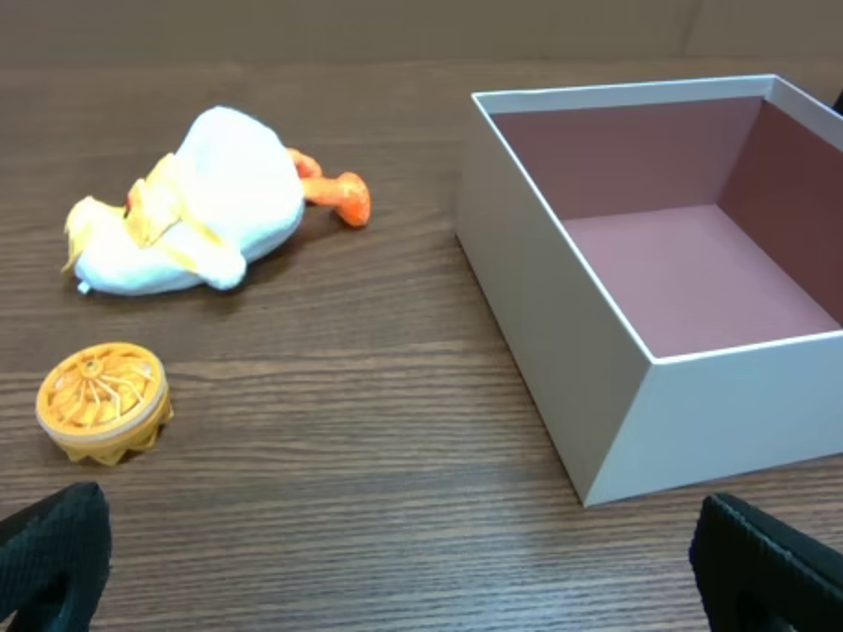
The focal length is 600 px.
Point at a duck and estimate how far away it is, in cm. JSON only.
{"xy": [207, 215], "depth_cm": 30.2}
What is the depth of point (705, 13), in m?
0.584
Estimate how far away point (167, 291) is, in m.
0.318
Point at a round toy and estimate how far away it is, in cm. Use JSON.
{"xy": [104, 409], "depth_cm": 24.4}
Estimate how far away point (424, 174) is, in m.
0.430
